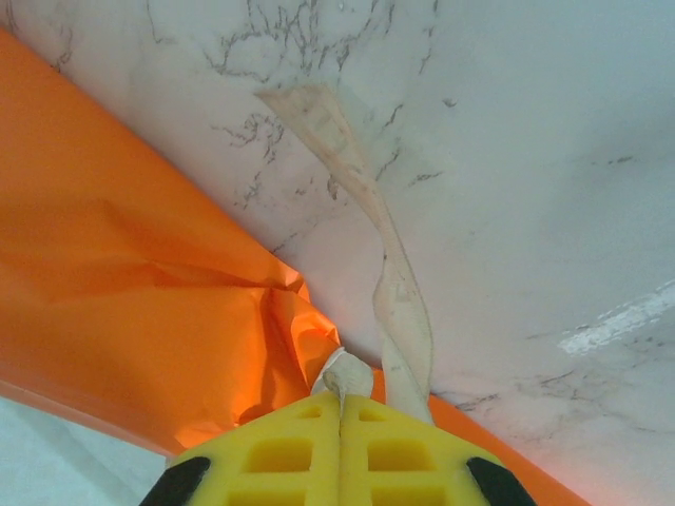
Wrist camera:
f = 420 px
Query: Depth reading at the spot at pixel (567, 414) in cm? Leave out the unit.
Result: 15.2
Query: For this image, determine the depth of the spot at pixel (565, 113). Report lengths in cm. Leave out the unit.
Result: 10.4
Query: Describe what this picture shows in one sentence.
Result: A yellow gripper is holding a pale ribbon beside crumpled orange paper, on a white surface with grey marbling.
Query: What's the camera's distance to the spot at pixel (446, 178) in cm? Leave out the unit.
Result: 12.8
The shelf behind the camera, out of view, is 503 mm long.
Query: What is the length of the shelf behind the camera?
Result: 503 mm
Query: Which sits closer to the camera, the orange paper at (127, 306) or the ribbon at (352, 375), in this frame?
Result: ribbon
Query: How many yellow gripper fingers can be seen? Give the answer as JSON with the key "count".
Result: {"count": 2}
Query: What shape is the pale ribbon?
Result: It is a long, thin strip with a twist in it.
